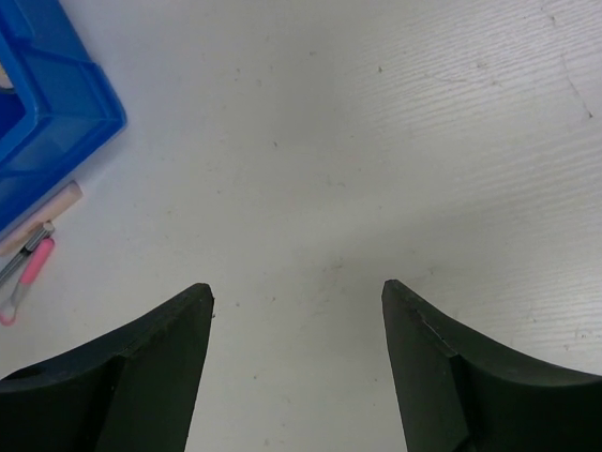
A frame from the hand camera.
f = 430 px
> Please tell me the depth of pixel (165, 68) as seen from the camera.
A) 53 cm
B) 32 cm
B
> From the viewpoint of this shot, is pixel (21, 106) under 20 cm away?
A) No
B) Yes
A
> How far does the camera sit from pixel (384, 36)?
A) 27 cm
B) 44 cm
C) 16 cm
A
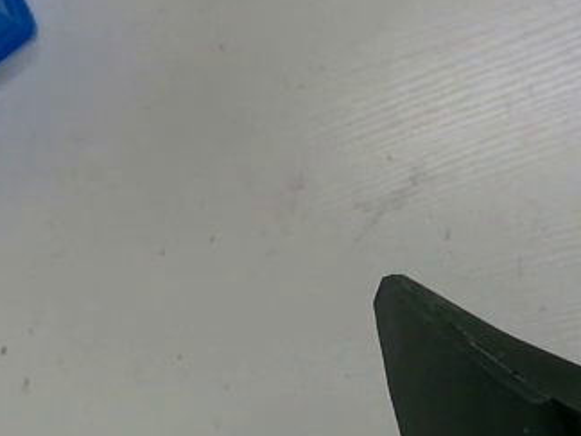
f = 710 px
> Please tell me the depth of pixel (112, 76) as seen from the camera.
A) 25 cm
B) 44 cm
B
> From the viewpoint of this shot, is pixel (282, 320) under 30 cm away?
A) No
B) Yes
A
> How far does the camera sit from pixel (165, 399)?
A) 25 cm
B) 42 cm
B
